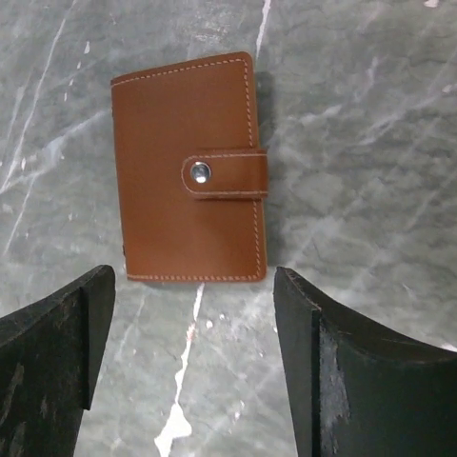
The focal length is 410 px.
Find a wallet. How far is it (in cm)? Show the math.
Position in the image: (191, 167)
Endpoints: (182, 63), (201, 281)
Span in the image = sqrt((201 - 182)**2 + (281 - 63)**2) = 219 px
Actual span ~ 10.3 cm
Distance from the camera = focal length * actual span / span in the image = 410 * 10.3 / 219 = 19.3 cm
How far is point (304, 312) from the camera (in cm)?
9.9
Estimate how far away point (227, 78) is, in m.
0.185
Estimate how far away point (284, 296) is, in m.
0.126
